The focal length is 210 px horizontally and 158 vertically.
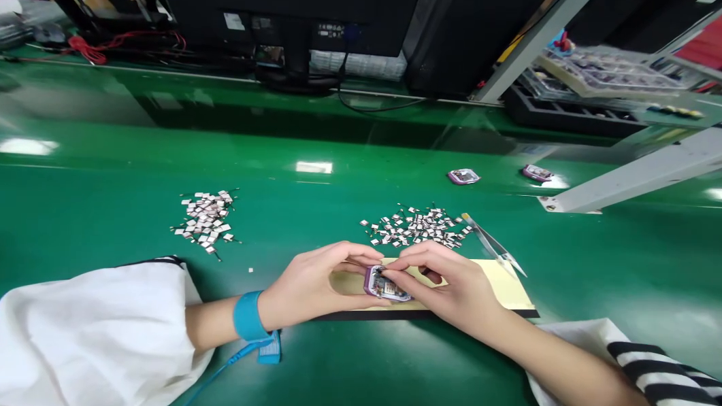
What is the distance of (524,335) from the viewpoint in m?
0.174

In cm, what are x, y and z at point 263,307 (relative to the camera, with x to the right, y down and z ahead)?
(-7.8, 11.0, 14.7)

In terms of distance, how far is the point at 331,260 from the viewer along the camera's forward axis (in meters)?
0.159

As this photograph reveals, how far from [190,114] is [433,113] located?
2.252ft

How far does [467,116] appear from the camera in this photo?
25.83 inches

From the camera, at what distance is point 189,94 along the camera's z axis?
22.54 inches

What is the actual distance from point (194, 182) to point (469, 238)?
30.53 inches

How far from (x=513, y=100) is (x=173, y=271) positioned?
785mm

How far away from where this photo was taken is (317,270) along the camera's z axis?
153mm

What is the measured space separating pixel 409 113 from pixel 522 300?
1.750ft

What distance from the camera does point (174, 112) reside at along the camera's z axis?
1.943ft

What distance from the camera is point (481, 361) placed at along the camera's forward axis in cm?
19.6

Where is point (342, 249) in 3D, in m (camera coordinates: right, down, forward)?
(-0.016, 0.051, 0.167)

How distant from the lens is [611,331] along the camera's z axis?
7.90 inches

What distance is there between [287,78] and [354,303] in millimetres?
650

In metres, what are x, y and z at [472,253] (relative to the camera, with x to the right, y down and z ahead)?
(0.144, 0.090, 0.289)

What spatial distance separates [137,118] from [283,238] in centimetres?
76.1

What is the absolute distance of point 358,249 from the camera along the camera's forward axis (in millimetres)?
174
